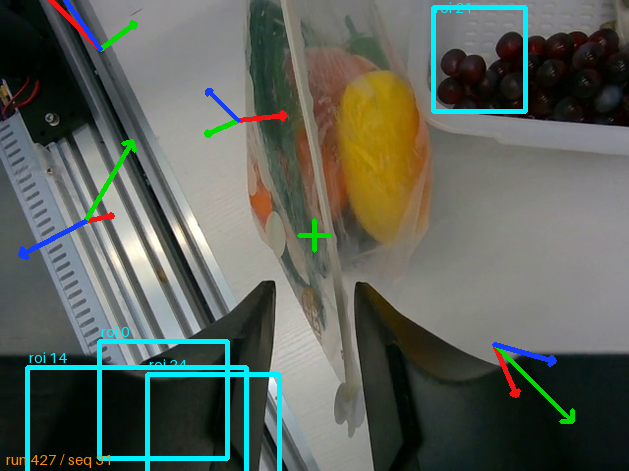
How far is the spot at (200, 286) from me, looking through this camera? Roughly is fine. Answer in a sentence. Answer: From the look of it, the spot at (200, 286) is 38cm from the camera.
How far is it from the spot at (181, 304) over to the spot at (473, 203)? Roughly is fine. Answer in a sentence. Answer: As the crow flies, the spot at (181, 304) to the spot at (473, 203) is 30cm.
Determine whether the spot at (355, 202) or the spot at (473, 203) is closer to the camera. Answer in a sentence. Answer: The nearer to the camera, of the spot at (355, 202) and the spot at (473, 203), is the spot at (355, 202).
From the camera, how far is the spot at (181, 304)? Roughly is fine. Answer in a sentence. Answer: Seen from the camera, the spot at (181, 304) lies at a depth of 38cm.
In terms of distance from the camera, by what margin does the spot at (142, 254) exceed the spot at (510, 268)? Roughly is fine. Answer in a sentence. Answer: The offset in depth of the spot at (142, 254) relative to the spot at (510, 268) is 6cm.
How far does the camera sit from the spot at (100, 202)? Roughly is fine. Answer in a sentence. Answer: The photo places the spot at (100, 202) at a depth of 40cm.
